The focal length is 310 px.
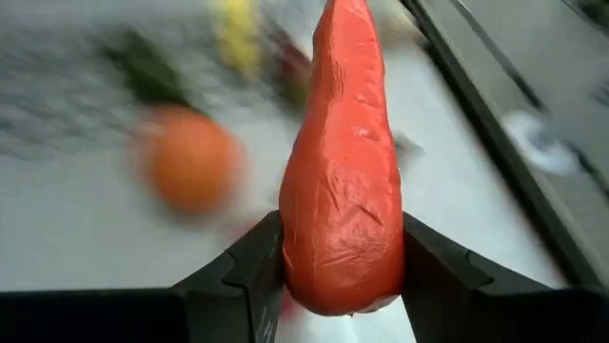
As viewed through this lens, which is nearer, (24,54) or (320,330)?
(320,330)

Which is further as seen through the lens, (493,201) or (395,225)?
(493,201)

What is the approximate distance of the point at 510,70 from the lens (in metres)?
1.73

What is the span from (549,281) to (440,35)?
11.72 inches

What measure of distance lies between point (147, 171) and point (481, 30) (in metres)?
2.22

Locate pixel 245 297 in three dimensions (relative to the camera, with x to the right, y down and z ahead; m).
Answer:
(-0.012, 0.024, 0.060)

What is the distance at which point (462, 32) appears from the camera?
6.061 feet

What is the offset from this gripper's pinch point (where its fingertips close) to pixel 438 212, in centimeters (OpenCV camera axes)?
(11.0, 1.8, 17.8)

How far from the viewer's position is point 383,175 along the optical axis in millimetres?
94

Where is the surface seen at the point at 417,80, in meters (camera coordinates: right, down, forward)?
(0.130, -0.110, 0.366)

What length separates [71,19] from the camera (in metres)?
0.34

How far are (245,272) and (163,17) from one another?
0.39 metres

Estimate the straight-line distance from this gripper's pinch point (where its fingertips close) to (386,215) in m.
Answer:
0.03

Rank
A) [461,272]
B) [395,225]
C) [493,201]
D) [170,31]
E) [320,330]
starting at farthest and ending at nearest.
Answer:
[170,31] > [493,201] > [320,330] > [395,225] > [461,272]

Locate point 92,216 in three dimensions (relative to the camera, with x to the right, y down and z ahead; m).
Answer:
(-0.173, 0.035, 0.246)

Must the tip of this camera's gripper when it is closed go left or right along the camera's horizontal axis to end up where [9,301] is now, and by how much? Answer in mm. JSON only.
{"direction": "left", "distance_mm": 45}

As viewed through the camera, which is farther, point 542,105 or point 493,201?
point 542,105

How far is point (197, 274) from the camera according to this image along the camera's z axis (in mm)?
65

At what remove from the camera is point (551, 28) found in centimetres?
199.1

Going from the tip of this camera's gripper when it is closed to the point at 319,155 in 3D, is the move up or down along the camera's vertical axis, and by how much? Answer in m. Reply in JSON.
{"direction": "up", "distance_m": 0.024}

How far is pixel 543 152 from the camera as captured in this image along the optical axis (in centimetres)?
142.3

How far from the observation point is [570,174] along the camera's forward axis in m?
1.41

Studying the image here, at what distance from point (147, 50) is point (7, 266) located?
236mm

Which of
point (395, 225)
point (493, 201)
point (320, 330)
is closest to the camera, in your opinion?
point (395, 225)

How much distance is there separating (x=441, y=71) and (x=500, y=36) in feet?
6.39

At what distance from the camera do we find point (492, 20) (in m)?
1.95

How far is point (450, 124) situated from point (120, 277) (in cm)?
34.3
